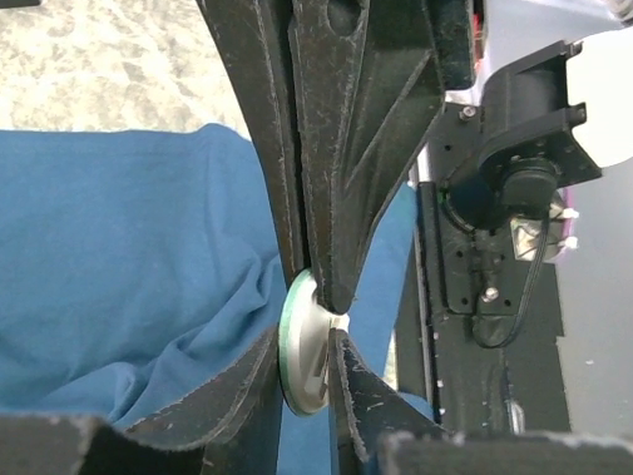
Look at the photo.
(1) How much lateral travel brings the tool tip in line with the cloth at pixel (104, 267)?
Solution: The lateral offset of the cloth at pixel (104, 267) from the gripper fingertips is 15.0 cm to the left.
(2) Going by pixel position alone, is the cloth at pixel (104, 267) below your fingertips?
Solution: No.
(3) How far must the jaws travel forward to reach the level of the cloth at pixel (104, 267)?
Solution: In the gripper's forward direction, the gap from the tips to the cloth at pixel (104, 267) measures 13.9 cm.
